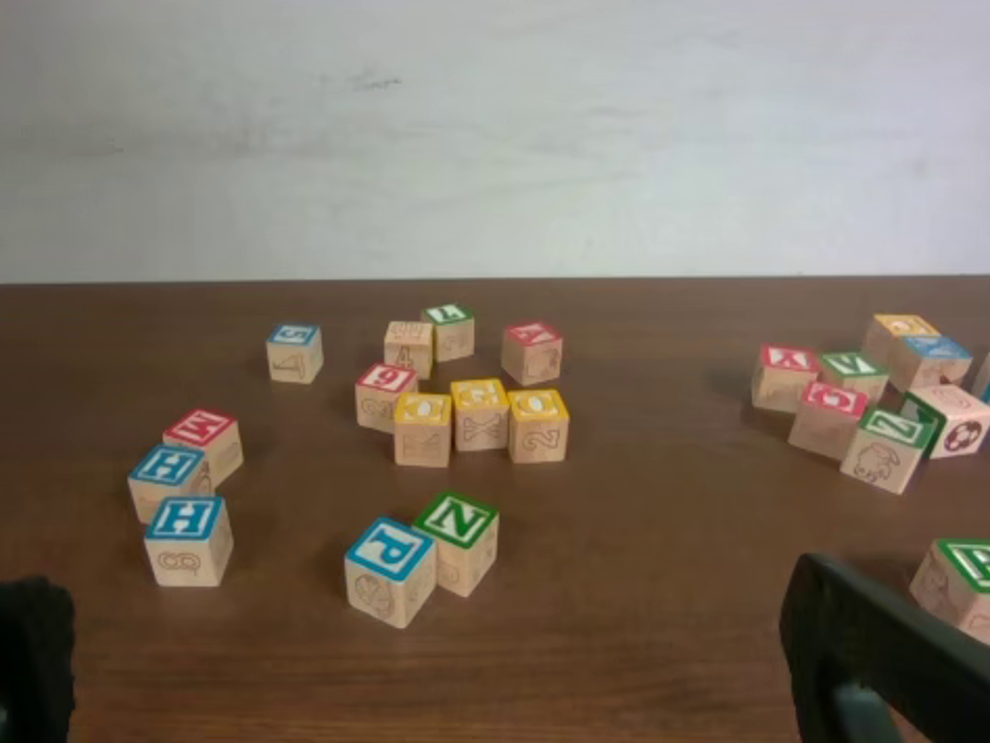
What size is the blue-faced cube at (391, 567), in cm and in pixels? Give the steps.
Real span ≈ 4.1 cm
Edges: (370, 614), (411, 528)
Apparent span = √((411 - 370)² + (614 - 528)²) = 95 px
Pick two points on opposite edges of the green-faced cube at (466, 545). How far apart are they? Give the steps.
Real span ≈ 4.0 cm
Edges: (422, 514), (492, 564)
Apparent span = √((492 - 422)² + (564 - 514)²) = 86 px
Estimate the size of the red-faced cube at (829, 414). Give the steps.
Real span ≈ 3.8 cm
Edges: (817, 451), (838, 388)
Apparent span = √((838 - 817)² + (451 - 388)²) = 66 px
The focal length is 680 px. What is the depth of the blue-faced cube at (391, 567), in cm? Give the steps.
Distance from the camera = focal length · real span / apparent span = 680 · 4.1 / 95 = 29.3 cm
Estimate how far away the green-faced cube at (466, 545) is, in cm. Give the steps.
Distance from the camera = focal length · real span / apparent span = 680 · 4.0 / 86 = 31.6 cm
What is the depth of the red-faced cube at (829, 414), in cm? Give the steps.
Distance from the camera = focal length · real span / apparent span = 680 · 3.8 / 66 = 39.2 cm
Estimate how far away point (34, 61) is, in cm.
53.9
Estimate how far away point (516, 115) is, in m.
0.550
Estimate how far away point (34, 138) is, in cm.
57.1
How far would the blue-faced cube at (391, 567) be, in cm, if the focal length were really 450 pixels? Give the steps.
Distance from the camera = focal length · real span / apparent span = 450 · 4.1 / 95 = 19.4 cm
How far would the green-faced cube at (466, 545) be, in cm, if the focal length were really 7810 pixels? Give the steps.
Distance from the camera = focal length · real span / apparent span = 7810 · 4.0 / 86 = 363.3 cm
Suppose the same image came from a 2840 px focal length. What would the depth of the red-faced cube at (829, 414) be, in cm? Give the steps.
Distance from the camera = focal length · real span / apparent span = 2840 · 3.8 / 66 = 163.5 cm
